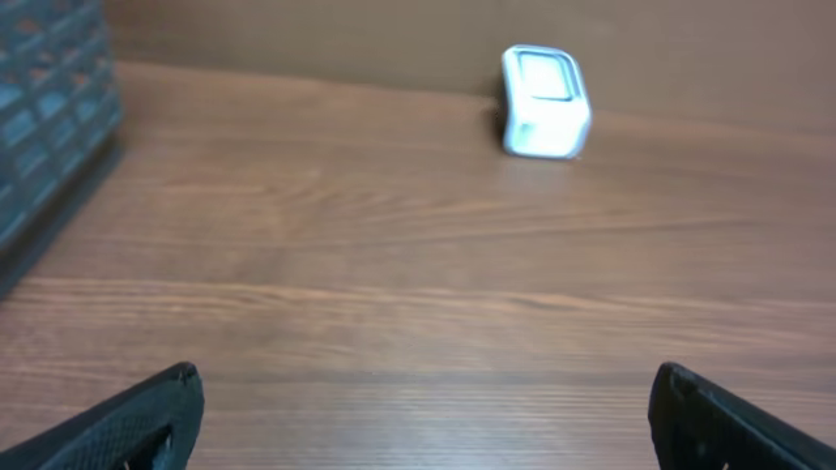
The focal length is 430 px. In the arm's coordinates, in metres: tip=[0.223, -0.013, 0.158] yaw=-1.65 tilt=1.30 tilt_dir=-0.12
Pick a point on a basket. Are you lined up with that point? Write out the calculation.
Basket: pixel (59, 97)
Going straight down, the gripper lands: below the picture
Gap right in the picture: about -0.248 m
Gap up in the picture: about 0.237 m
Picture right, in the arm's axes = (cos(yaw), sin(yaw)) = (cos(-1.65), sin(-1.65)) = (-0.079, -0.997)
Picture up, in the arm's axes = (-sin(yaw), cos(yaw)) = (0.997, -0.079)
Move = gap right * picture right + gap up * picture up = -0.248 * (-0.079, -0.997) + 0.237 * (0.997, -0.079) = (0.256, 0.229) m
Goal = tip + move = (0.223, -0.013) + (0.256, 0.229) = (0.479, 0.216) m
Distance to move = sqrt(0.256^2 + 0.229^2) = 0.343 m
Lined up (within 0.02 m)? 0.343 >= 0.02, so no
